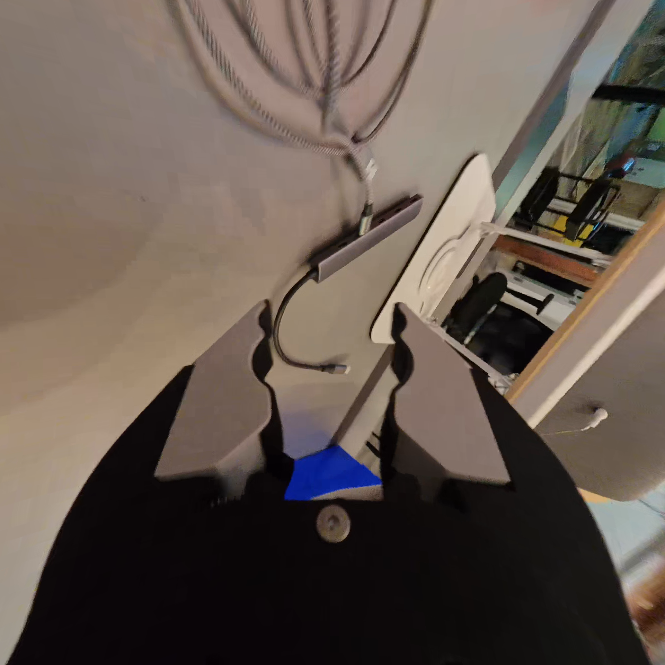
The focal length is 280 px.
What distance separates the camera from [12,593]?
17.5cm

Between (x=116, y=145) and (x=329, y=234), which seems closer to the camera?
(x=116, y=145)

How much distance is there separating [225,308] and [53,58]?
0.371 ft

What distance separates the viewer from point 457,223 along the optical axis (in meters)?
0.327

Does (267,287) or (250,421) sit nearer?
(250,421)

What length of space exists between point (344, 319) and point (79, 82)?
22.0cm

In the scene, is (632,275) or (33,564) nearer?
(33,564)

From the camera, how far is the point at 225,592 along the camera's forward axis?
42mm

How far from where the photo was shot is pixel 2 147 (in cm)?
8.4

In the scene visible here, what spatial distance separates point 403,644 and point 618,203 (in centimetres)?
670.2

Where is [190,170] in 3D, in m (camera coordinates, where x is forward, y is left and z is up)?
(0.120, 0.061, 0.070)

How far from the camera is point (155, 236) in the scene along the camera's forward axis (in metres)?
0.125

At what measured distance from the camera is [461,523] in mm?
50

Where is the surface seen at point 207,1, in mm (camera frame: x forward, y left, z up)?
(97, 43, 115)

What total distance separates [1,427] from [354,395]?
0.343 meters

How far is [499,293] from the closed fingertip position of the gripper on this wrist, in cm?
192.6

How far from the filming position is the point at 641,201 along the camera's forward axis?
169.98 inches

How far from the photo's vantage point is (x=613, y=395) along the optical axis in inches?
10.96

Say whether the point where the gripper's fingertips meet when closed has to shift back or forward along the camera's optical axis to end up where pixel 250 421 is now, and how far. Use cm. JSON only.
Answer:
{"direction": "back", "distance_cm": 8.0}

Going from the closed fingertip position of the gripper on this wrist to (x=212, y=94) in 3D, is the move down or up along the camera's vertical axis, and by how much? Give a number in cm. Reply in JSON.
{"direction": "up", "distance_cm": 8.0}

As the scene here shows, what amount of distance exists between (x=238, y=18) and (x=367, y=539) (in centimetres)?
16.8

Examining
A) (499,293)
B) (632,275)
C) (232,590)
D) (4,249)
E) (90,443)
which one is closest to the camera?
(232,590)

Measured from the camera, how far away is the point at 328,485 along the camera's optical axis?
361 mm

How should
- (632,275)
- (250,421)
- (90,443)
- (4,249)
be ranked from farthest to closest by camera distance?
(632,275), (90,443), (4,249), (250,421)

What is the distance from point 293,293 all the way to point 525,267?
16.183 feet

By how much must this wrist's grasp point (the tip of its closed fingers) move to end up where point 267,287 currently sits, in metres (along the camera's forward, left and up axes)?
(0.034, 0.044, 0.015)

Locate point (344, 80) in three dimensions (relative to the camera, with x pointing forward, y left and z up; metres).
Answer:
(0.145, -0.006, 0.131)
